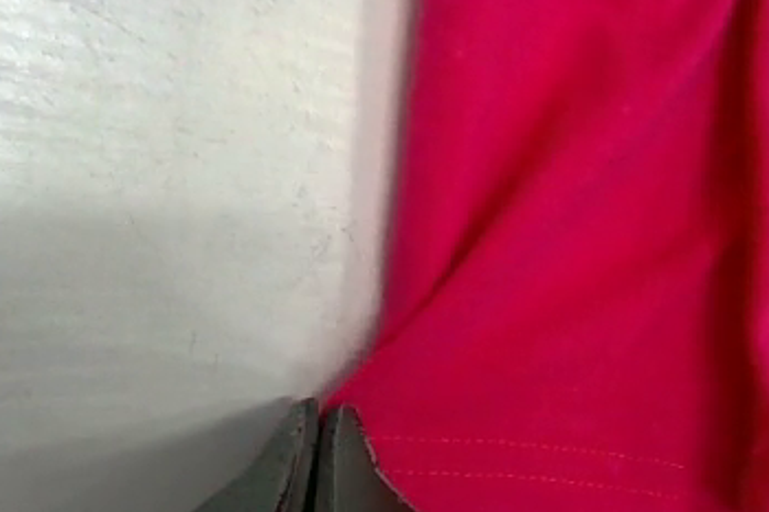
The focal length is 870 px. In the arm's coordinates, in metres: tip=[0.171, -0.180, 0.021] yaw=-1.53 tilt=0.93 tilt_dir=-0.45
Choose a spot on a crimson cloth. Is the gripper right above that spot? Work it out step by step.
Crimson cloth: pixel (726, 299)
Going straight down, the gripper lands at: (314, 415)
Gap right in the picture ≈ 0.095 m
Gap up in the picture ≈ 0.018 m
Picture right, in the arm's axes = (cos(yaw), sin(yaw)) = (cos(-1.53), sin(-1.53)) = (0.041, -0.999)
Picture up, in the arm's axes = (-sin(yaw), cos(yaw)) = (0.999, 0.041)
Move = gap right · picture right + gap up · picture up = 0.095 · (0.041, -0.999) + 0.018 · (0.999, 0.041) = (0.022, -0.094) m
Target = tip + move = (0.171, -0.180) + (0.022, -0.094) = (0.193, -0.274) m
Distance to move = √(0.022² + (-0.094)²) = 0.097 m
Lined up (within 0.02 m)? 0.097 ≥ 0.02, so no
